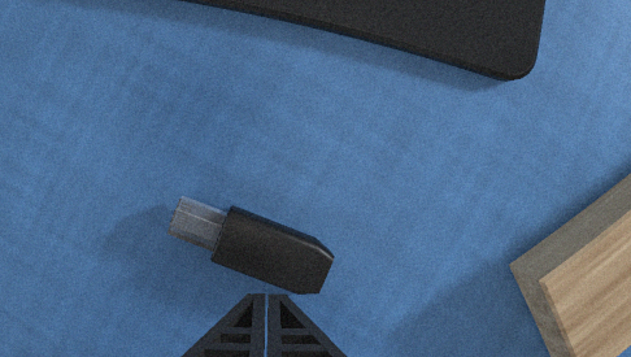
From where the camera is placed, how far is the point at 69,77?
160mm

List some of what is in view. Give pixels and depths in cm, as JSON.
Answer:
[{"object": "plug", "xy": [255, 246], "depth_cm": 15.7}]

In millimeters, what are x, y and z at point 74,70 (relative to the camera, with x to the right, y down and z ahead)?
(-76, -36, 160)

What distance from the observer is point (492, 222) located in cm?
17.9

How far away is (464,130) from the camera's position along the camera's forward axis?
6.89 inches

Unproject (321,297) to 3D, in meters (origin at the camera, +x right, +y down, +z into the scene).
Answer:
(0.002, 0.039, 0.174)

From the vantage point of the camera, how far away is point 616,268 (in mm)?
159

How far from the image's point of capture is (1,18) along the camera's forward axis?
156 mm

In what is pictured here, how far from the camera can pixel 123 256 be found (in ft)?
0.545

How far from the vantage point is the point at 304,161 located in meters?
0.170

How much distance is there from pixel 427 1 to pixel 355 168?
5.8 cm

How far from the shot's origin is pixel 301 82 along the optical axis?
0.552 ft
